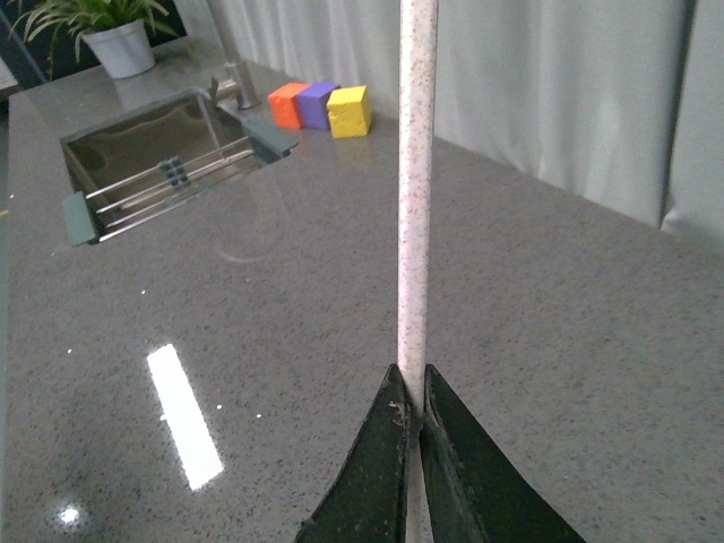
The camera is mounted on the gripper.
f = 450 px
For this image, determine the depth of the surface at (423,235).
I'd say 8.5 cm.

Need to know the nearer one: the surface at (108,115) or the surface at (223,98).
The surface at (223,98) is closest.

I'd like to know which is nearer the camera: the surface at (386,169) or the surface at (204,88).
the surface at (386,169)

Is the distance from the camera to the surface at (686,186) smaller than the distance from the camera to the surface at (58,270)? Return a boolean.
true

